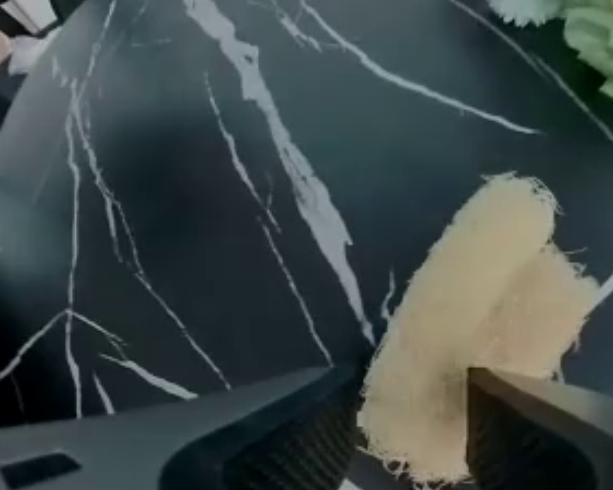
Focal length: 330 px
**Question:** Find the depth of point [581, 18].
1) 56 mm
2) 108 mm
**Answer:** 2) 108 mm

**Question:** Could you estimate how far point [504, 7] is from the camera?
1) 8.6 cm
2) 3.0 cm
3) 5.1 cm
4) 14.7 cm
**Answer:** 4) 14.7 cm

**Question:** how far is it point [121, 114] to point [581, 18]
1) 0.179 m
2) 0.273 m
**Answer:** 2) 0.273 m

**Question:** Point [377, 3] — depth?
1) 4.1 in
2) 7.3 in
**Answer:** 2) 7.3 in

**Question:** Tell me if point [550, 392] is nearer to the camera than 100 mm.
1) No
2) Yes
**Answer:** 2) Yes

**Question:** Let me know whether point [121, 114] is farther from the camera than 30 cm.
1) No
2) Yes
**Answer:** 1) No

